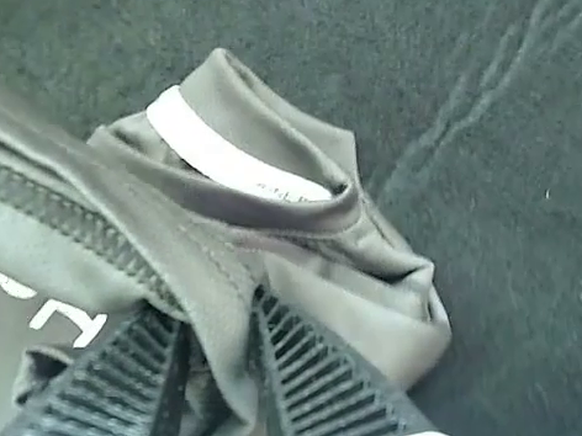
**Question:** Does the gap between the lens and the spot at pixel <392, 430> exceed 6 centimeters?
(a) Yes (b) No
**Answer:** a

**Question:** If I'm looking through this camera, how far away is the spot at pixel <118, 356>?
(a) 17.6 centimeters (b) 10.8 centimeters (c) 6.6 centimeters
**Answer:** b

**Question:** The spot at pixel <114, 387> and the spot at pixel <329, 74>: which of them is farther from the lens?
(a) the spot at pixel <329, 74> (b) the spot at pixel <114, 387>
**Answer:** a

